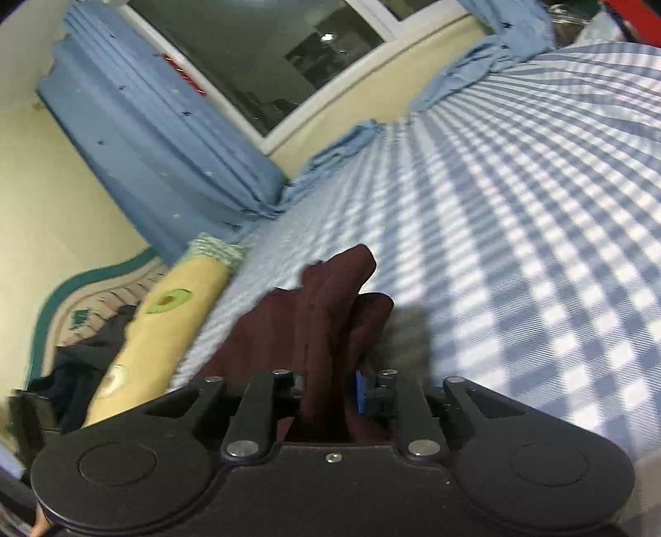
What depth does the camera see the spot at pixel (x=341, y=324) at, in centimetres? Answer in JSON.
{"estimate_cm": 16.2}

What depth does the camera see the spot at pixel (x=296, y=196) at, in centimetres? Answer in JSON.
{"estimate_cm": 124.3}

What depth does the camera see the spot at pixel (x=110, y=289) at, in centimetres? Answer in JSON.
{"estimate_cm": 132.6}

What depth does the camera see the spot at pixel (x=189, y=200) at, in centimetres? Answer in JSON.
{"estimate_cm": 147.5}

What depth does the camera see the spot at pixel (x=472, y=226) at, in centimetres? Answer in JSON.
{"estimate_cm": 29.8}

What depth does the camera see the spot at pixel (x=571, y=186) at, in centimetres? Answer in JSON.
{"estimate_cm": 22.1}

